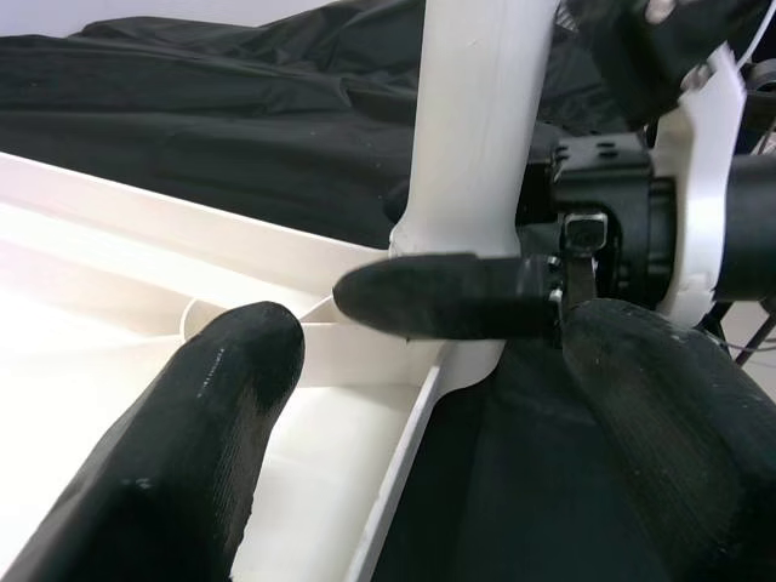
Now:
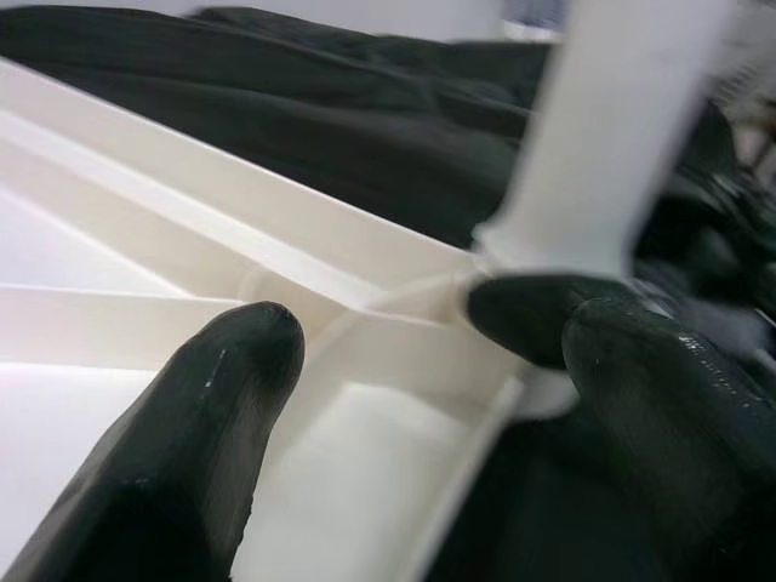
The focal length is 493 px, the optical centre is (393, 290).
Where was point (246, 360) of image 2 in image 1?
on the gripper
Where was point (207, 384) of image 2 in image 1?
on the gripper
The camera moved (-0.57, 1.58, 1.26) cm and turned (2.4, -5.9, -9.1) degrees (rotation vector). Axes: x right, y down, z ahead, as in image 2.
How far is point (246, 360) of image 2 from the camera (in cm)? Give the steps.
Match in image 1: it moves with the camera, so can't triangulate
Depth: about 7.4 cm
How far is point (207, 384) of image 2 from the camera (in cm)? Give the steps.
Match in image 1: it moves with the camera, so can't triangulate
Depth: about 6.5 cm
